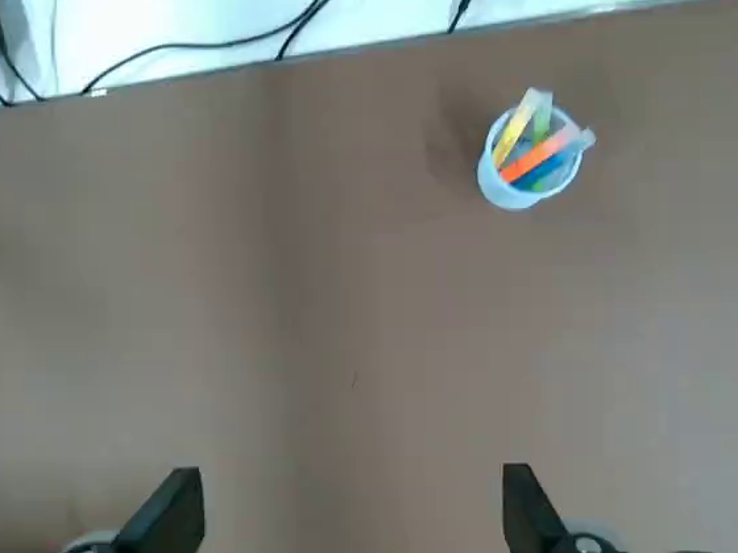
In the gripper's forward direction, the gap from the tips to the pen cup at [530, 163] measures 36.8 centimeters.
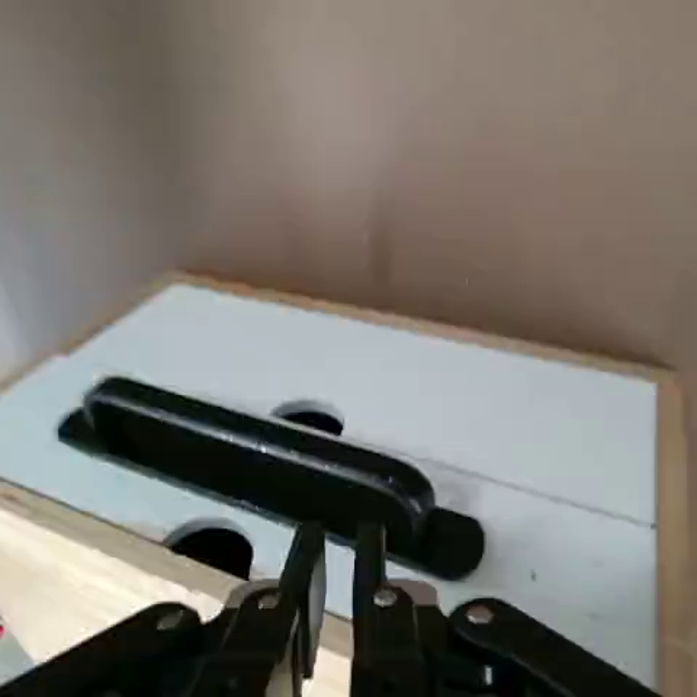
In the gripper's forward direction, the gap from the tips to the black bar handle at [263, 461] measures 6.3 centimeters.
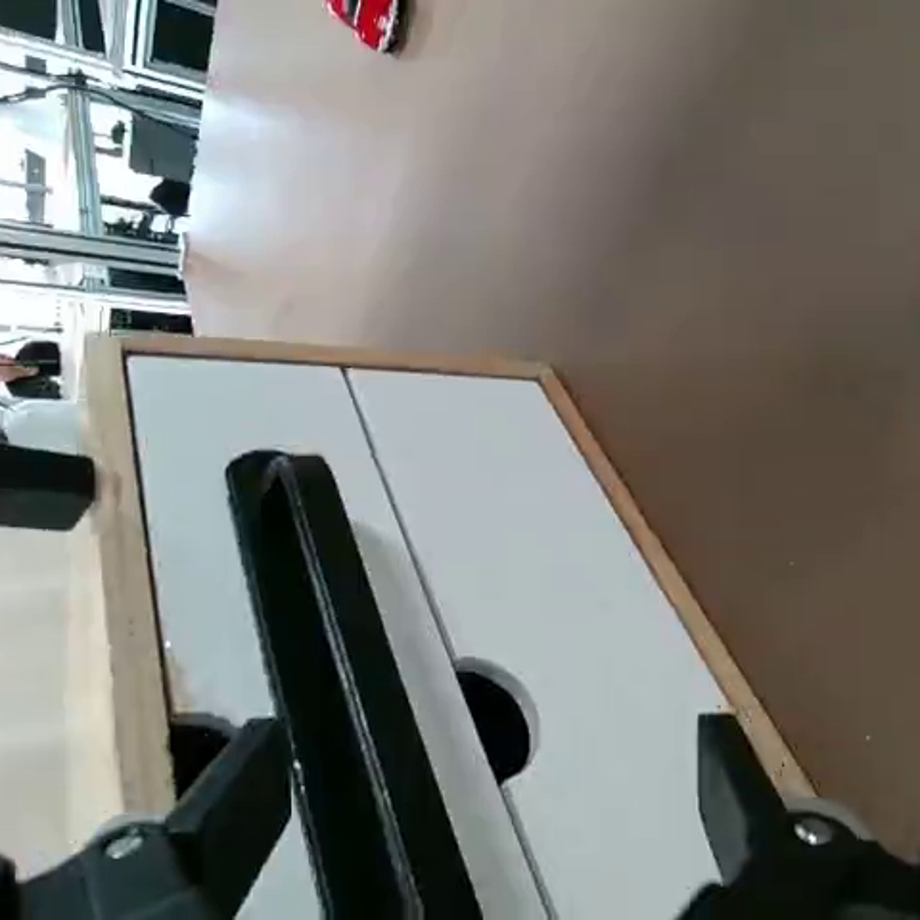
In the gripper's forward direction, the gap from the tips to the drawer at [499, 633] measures 9.2 centimeters.
